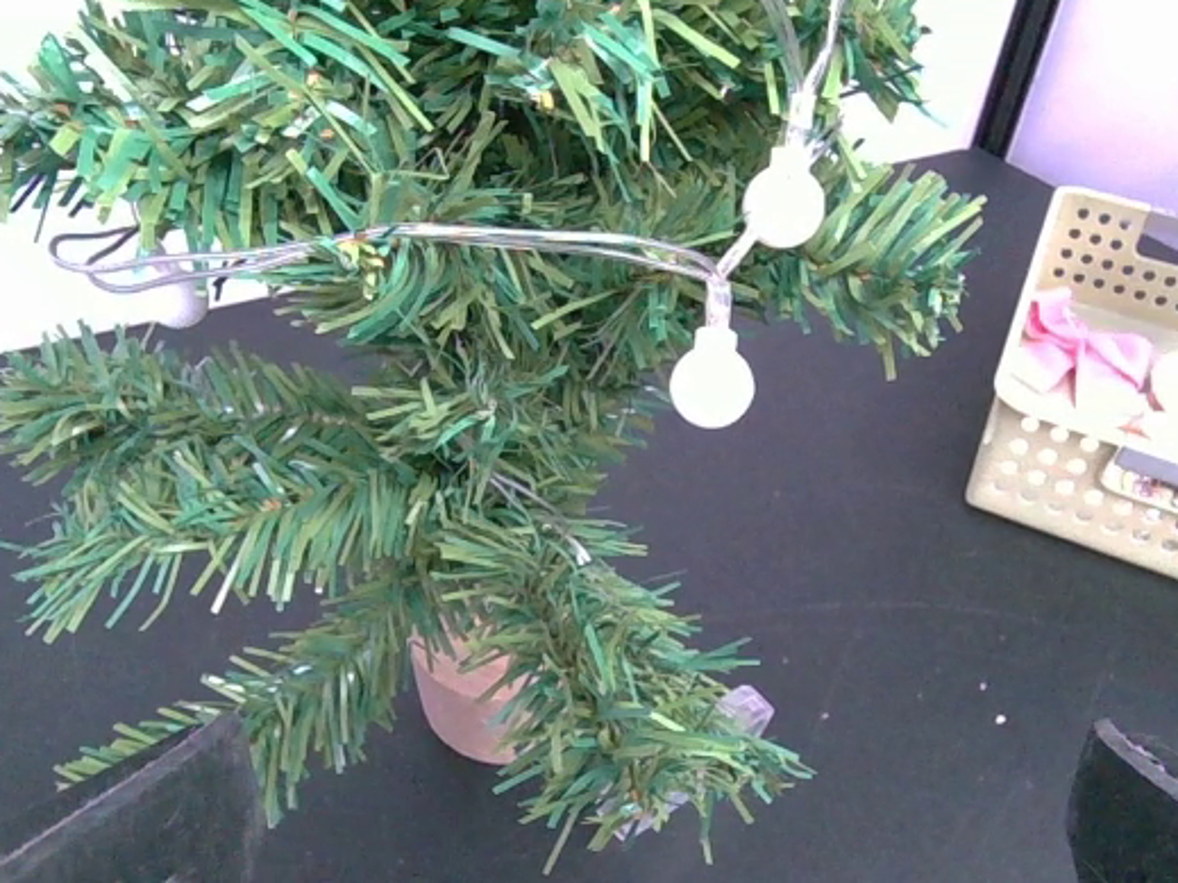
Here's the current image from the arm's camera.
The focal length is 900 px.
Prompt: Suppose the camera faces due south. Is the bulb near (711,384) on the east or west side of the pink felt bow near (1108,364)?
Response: east

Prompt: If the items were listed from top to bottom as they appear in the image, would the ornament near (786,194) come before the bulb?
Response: yes

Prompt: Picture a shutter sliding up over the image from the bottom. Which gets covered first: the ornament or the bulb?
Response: the bulb

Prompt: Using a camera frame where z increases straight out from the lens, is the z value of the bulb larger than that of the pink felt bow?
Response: no

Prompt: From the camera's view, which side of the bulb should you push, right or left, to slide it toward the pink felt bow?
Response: left

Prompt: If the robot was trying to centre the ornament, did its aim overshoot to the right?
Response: no

